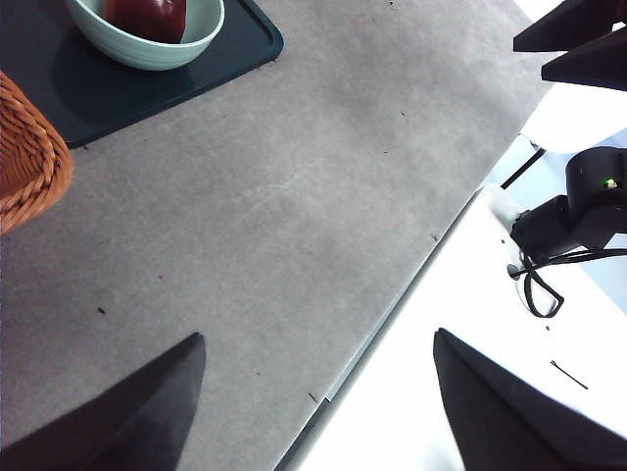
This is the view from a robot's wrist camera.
[request] From the camera's view, which side of the gripper is the plum seen at [147, 18] on, left or right?
[reply] left
[request] Which direction, left or right, would you tug the plum seen at [147, 18] to get it farther from the middle of the image?
[reply] left
